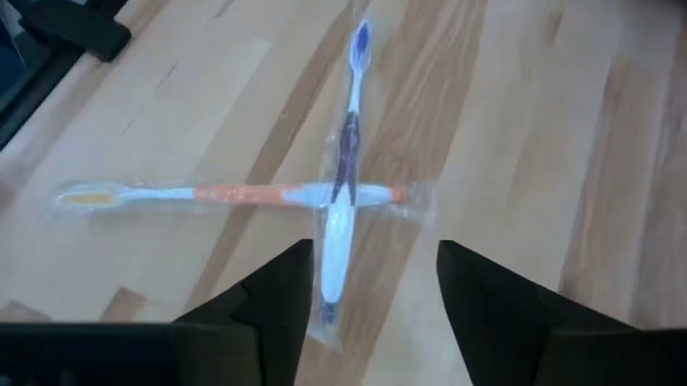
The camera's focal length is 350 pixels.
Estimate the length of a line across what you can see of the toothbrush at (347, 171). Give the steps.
Actual size ≈ 18.8 cm
Endpoints: (326, 325), (368, 23)
Size in pixels = √((368 − 326)² + (325 − 23)²) = 305 px
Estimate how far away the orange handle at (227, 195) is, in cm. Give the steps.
Actual size ≈ 5.0 cm
Endpoints: (193, 195), (281, 195)
Size in pixels = 281 − 193 = 88 px
Distance from the camera = focal length × actual size / size in pixels = 350 × 5.0 / 88 = 19.9 cm
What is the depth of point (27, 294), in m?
0.174
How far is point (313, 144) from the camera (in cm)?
21.2
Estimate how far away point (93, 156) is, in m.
0.197
